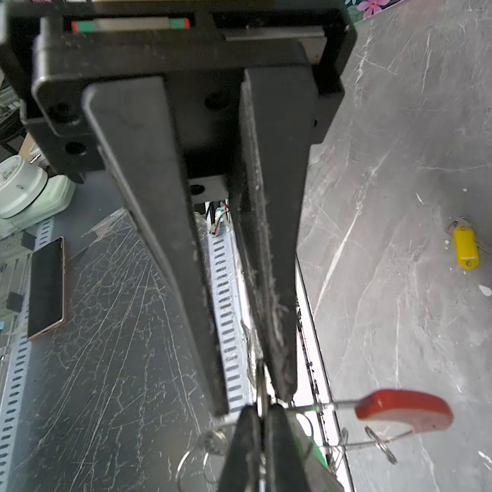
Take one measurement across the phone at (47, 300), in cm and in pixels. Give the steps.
True span ≈ 15.9 cm
Endpoints: (47, 243), (47, 332)
Span in the image = 332 − 243 = 89 px
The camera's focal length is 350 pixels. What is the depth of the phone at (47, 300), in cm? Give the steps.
Depth = focal length × true span ÷ span in the image = 350 × 15.9 ÷ 89 = 62.5 cm
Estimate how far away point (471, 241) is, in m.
0.394
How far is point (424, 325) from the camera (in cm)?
38.1
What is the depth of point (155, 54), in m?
0.088
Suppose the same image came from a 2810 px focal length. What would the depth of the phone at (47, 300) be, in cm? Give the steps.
Depth = focal length × true span ÷ span in the image = 2810 × 15.9 ÷ 89 = 502.0 cm
